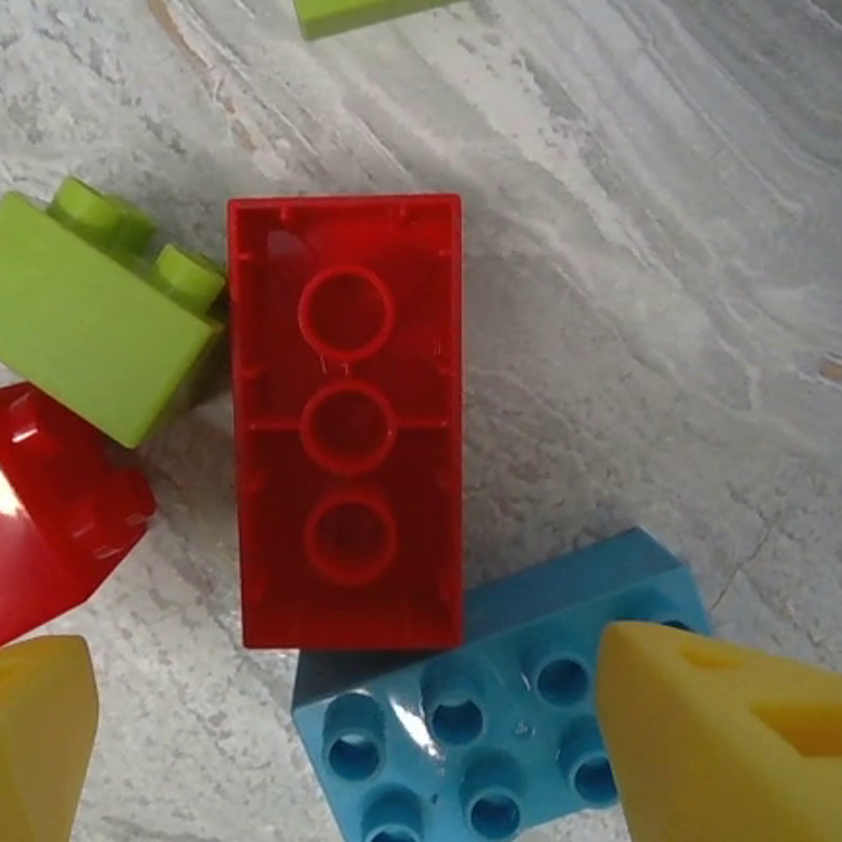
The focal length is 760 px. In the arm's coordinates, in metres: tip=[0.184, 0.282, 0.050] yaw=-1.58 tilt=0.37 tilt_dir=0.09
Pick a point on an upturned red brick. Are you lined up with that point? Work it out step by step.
Upturned red brick: pixel (344, 421)
Spot straight below the gripper: (348, 619)
Error right in the image: about 0.000 m
Error up in the image: about 0.029 m
Image right, in the arm's axes = (cos(yaw), sin(yaw)) = (cos(-1.58), sin(-1.58)) = (-0.009, -1.000)
Image up, in the arm's axes = (-sin(yaw), cos(yaw)) = (1.000, -0.009)
Move = error right * image right + error up * image up = 0.000 * (-0.009, -1.000) + 0.029 * (1.000, -0.009) = (0.029, 0.000) m
Target = tip + move = (0.184, 0.282) + (0.029, 0.000) = (0.213, 0.282) m
Length of the move = sqrt(0.029^2 + 0.000^2) = 0.029 m
Lined up (within 0.02 m)? 0.029 >= 0.02, so no
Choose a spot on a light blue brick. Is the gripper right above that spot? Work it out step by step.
Light blue brick: pixel (491, 727)
Spot straight below the gripper: (348, 619)
Error right in the image: about 0.021 m
Error up in the image: about -0.019 m
Image right, in the arm's axes = (cos(yaw), sin(yaw)) = (cos(-1.58), sin(-1.58)) = (-0.009, -1.000)
Image up, in the arm's axes = (-sin(yaw), cos(yaw)) = (1.000, -0.009)
Move = error right * image right + error up * image up = 0.021 * (-0.009, -1.000) + (-0.019) * (1.000, -0.009) = (-0.019, -0.021) m
Target = tip + move = (0.184, 0.282) + (-0.019, -0.021) = (0.165, 0.261) m
Length of the move = sqrt((-0.019)^2 + (-0.021)^2) = 0.028 m
Lined up (within 0.02 m)? 0.028 >= 0.02, so no
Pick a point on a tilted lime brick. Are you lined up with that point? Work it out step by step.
Tilted lime brick: pixel (84, 313)
Spot straight below the gripper: (348, 619)
Error right in the image: about -0.032 m
Error up in the image: about 0.045 m
Image right, in the arm's axes = (cos(yaw), sin(yaw)) = (cos(-1.58), sin(-1.58)) = (-0.009, -1.000)
Image up, in the arm's axes = (-sin(yaw), cos(yaw)) = (1.000, -0.009)
Move = error right * image right + error up * image up = -0.032 * (-0.009, -1.000) + 0.045 * (1.000, -0.009) = (0.045, 0.032) m
Target = tip + move = (0.184, 0.282) + (0.045, 0.032) = (0.229, 0.314) m
Length of the move = sqrt(0.045^2 + 0.032^2) = 0.055 m
Lined up (within 0.02 m)? 0.055 >= 0.02, so no
